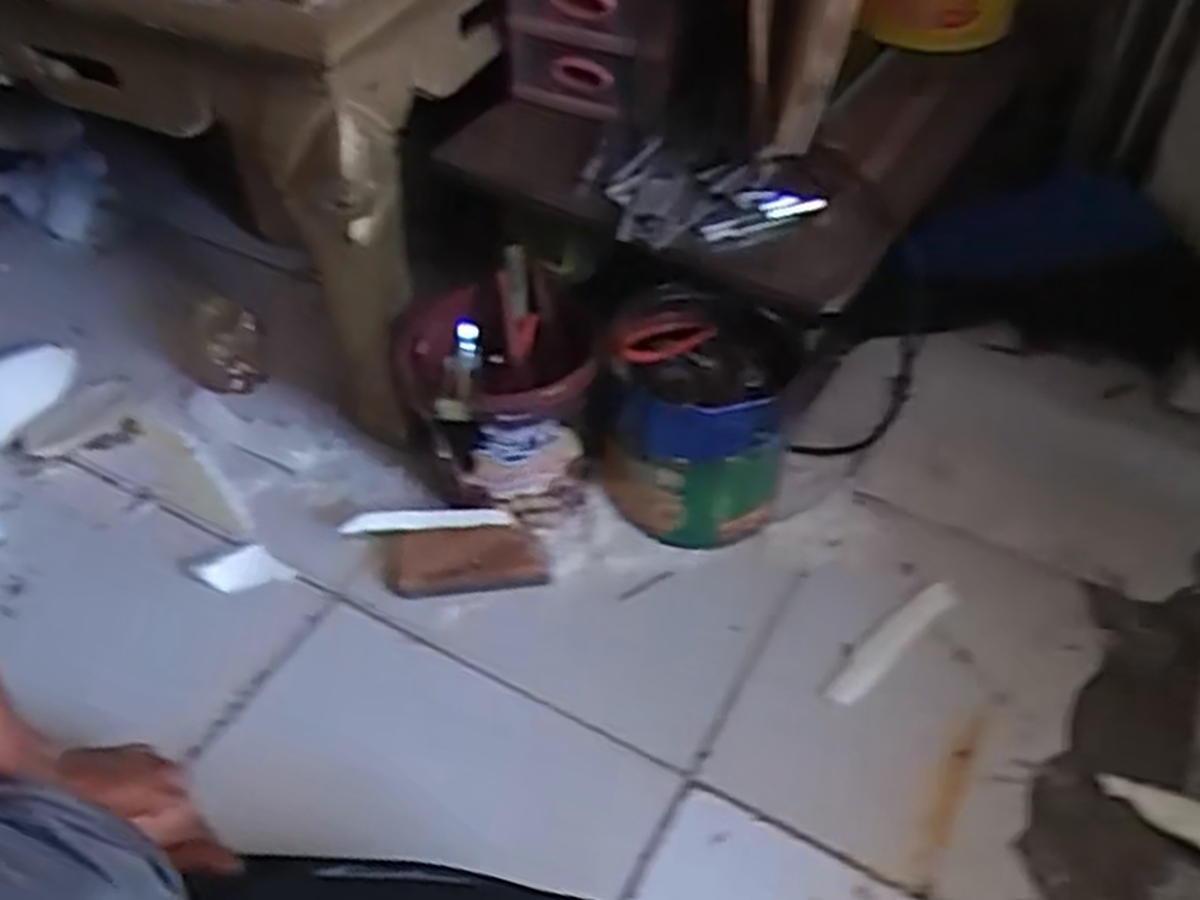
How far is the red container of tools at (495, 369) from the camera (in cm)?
81.3
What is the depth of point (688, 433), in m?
0.746
